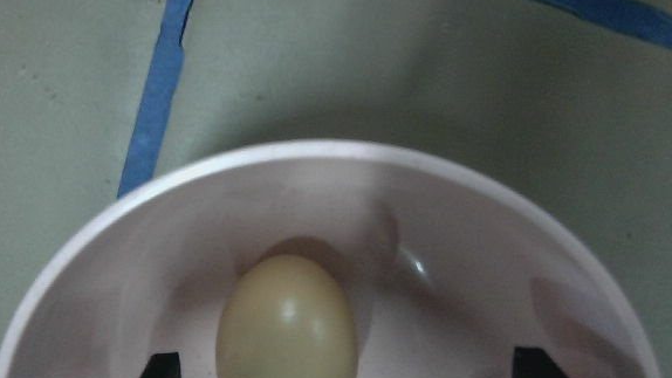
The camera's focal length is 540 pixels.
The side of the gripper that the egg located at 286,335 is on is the left.
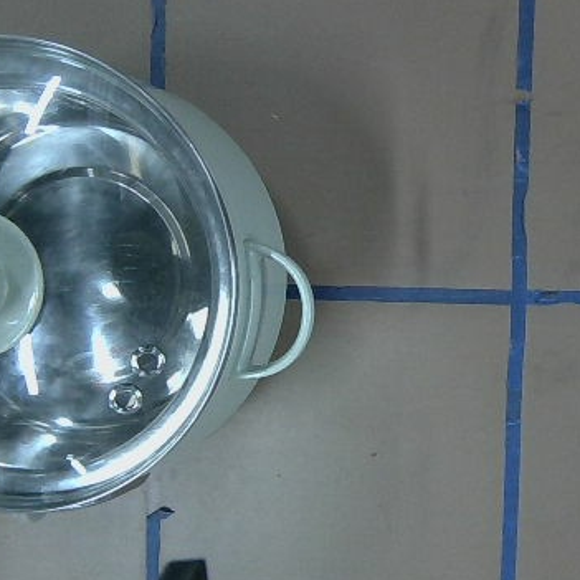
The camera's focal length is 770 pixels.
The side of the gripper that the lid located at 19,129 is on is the left.
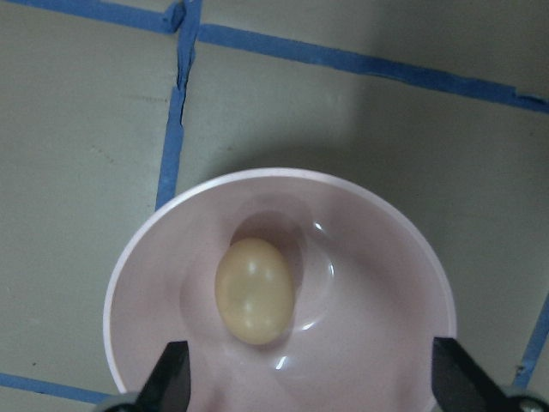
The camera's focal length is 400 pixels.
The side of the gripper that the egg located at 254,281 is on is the left.
